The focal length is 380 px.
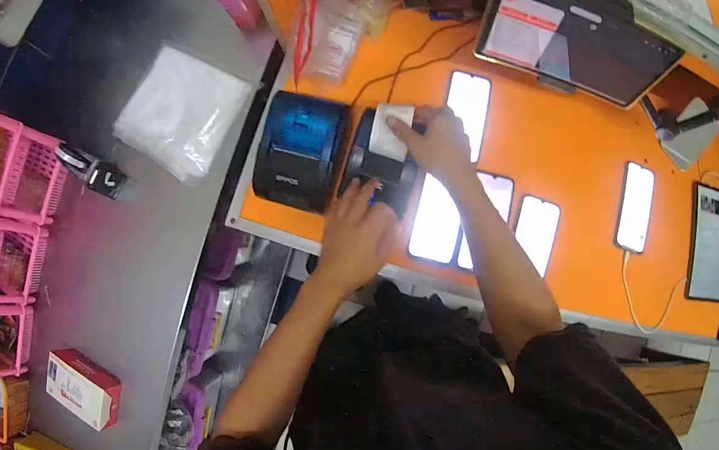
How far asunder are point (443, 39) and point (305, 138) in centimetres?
34.7

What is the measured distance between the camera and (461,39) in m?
0.658

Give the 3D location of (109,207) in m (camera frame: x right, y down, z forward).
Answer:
(-0.499, -0.022, 0.646)

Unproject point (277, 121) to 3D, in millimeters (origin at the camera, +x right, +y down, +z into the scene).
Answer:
(-127, -159, 567)

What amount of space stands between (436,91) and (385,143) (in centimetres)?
19.5

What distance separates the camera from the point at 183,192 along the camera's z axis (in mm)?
633

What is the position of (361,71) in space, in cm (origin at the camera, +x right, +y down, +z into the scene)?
(0.8, -27.9, 65.5)

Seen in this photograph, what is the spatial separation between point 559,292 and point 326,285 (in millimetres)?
424

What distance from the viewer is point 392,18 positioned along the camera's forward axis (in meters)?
0.646

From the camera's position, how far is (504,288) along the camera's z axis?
15.85 inches

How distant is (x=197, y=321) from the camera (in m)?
1.067

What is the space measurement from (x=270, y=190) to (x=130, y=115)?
356 mm

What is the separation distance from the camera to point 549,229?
1.996 ft

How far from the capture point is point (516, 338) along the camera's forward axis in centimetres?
38.9

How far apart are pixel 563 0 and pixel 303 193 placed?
45.6cm

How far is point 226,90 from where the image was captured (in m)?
0.637

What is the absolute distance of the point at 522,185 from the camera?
2.023ft
